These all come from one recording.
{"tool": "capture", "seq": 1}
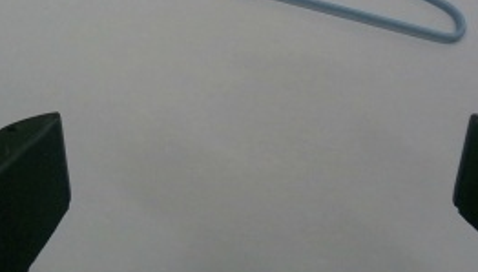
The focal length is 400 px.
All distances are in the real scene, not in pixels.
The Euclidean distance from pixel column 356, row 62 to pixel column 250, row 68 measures six centimetres.
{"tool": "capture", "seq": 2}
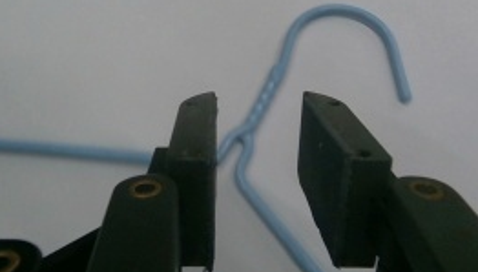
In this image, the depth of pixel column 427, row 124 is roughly seventeen centimetres.
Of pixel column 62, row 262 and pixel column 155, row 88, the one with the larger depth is pixel column 155, row 88.
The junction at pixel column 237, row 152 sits sixteen centimetres from the camera.
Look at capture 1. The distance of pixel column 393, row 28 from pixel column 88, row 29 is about twenty centimetres.
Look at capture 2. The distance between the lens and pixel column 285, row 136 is seventeen centimetres.
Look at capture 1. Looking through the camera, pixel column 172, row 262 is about eighteen centimetres away.
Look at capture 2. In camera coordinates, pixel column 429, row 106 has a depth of seventeen centimetres.
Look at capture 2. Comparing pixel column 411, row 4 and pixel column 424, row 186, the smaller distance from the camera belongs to pixel column 424, row 186.
